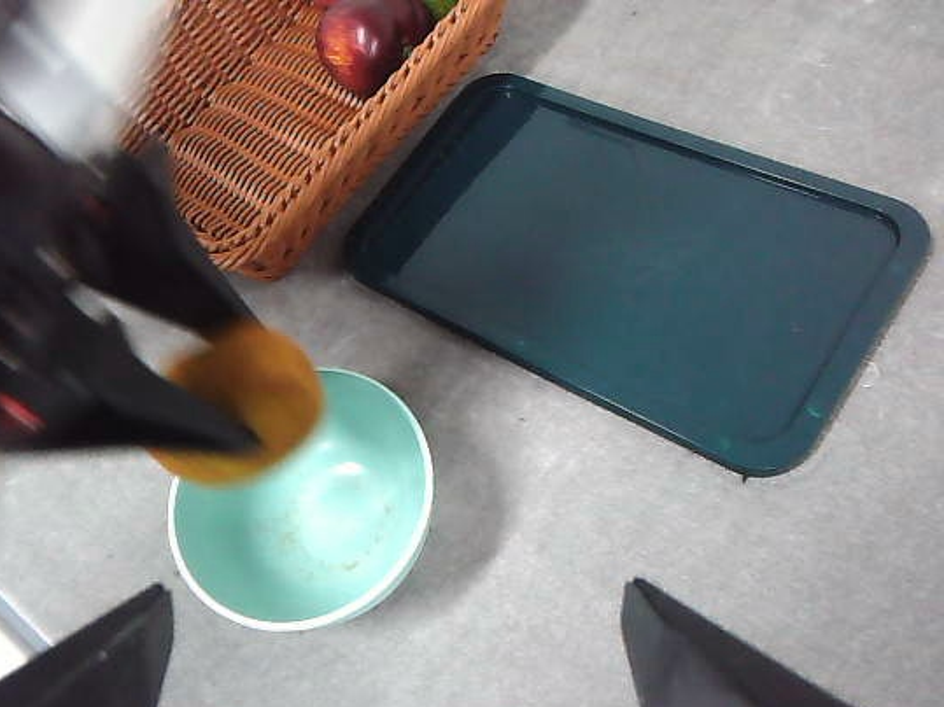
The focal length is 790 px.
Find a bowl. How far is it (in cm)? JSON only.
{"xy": [305, 508], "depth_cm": 40.0}
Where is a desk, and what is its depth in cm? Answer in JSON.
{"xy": [559, 559], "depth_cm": 35.9}
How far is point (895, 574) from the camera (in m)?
0.325
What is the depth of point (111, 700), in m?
0.100
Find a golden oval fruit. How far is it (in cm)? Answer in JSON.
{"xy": [244, 401], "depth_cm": 26.8}
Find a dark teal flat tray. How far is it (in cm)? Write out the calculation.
Pixel: (636, 261)
Opposite edges: (420, 140), (866, 361)
Apparent span = √((866 − 420)² + (361 − 140)²) = 498 px
Real span ≈ 27.1 cm
Distance = focal length × real span / apparent span = 790 × 27.1 / 498 = 43.0 cm
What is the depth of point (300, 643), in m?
0.370
